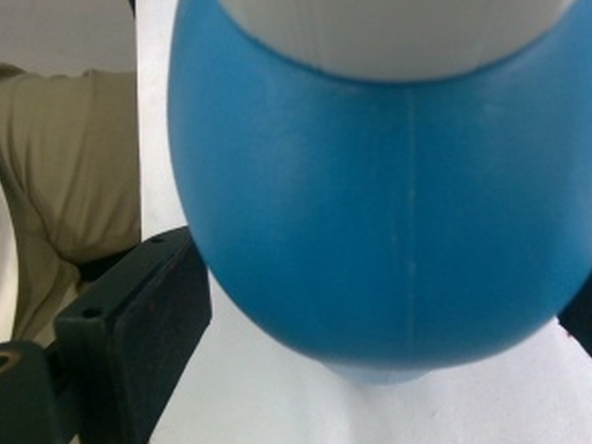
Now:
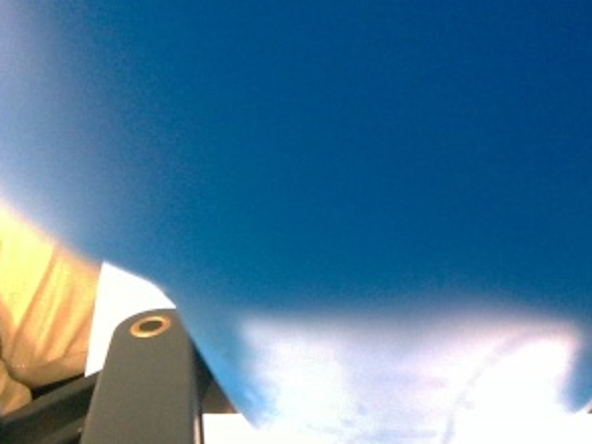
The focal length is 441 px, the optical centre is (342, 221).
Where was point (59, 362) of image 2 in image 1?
[98, 245]
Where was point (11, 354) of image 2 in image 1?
[56, 238]
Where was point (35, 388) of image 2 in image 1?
[81, 265]
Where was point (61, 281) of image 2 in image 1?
[90, 177]
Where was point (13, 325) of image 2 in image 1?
[54, 215]
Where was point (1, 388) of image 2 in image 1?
[55, 267]
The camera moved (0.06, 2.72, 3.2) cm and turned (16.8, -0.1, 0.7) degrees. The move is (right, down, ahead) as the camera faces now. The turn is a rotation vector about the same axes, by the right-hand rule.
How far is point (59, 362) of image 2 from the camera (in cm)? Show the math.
In image 1: (98, 245)
Lens distortion: small
Corrected for the turn = (98, 245) rotated by (-16.8, 0.1, -0.7) degrees = (85, 384)
Shift in x = 85 - 59 = 26 px
Pixels from centre = 85 - 342 = -257 px
Depth = (focal length × move right - pixels from centre × move ahead) / shift = (441 × 0.06 - (-257) × 3.2) / 26 = (26.46 - (-822.4)) / 26 = 848.86 / 26 = 32.6 cm
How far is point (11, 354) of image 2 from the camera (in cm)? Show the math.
In image 1: (56, 238)
Lens distortion: small
Corrected for the turn = (56, 238) rotated by (-16.8, 0.1, -0.7) degrees = (42, 377)
Shift in x = 42 - 11 = 31 px
Pixels from centre = 42 - 342 = -300 px
Depth = (focal length × move right - pixels from centre × move ahead) / shift = (441 × 0.06 - (-300) × 3.2) / 31 = (26.46 - (-960)) / 31 = 986.46 / 31 = 31.8 cm
